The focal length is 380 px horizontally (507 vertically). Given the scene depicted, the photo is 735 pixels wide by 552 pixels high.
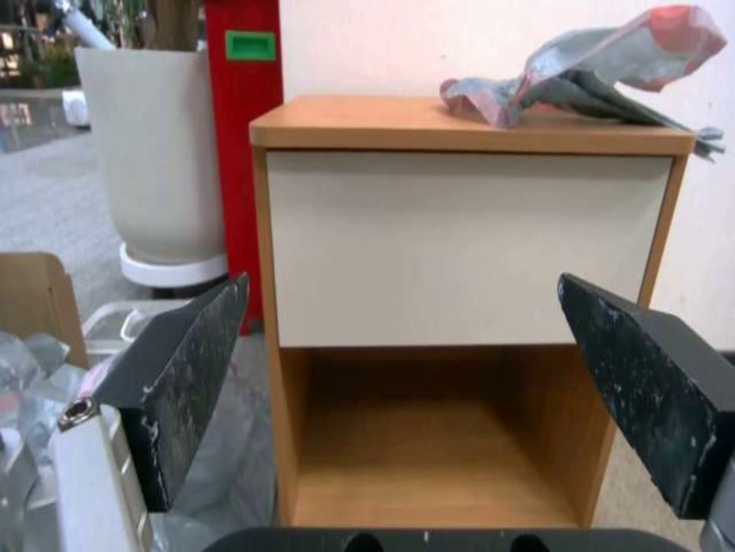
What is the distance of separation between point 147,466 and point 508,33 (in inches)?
26.16

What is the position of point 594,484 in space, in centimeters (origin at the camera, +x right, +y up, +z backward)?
(27.3, -19.0, -45.4)

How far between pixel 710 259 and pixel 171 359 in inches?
37.85

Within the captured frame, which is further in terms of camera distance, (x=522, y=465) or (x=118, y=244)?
(x=118, y=244)

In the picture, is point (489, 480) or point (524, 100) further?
point (489, 480)

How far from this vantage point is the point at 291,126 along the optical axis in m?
0.289

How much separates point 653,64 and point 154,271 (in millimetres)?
1002

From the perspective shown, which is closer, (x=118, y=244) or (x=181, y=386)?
(x=181, y=386)

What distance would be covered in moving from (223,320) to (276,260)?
23.0 centimetres

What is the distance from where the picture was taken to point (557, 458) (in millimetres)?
531

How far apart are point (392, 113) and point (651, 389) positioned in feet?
1.052

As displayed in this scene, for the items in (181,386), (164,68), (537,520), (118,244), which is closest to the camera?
(181,386)

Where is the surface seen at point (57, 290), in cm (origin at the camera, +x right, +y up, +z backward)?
(-56.9, -2.2, -68.7)

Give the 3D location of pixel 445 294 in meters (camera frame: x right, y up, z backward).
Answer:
(0.072, -0.013, -0.352)

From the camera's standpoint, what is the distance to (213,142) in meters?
0.891

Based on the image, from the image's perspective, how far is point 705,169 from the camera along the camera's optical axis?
0.676m

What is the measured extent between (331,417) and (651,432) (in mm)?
556

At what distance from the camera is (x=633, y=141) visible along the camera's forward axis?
299 millimetres

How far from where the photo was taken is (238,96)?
2.449ft

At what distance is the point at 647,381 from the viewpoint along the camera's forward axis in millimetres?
84

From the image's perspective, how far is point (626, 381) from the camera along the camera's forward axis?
0.090m

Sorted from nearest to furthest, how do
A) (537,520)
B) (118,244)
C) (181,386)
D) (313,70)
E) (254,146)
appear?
(181,386) → (254,146) → (537,520) → (313,70) → (118,244)

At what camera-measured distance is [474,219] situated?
1.081 feet
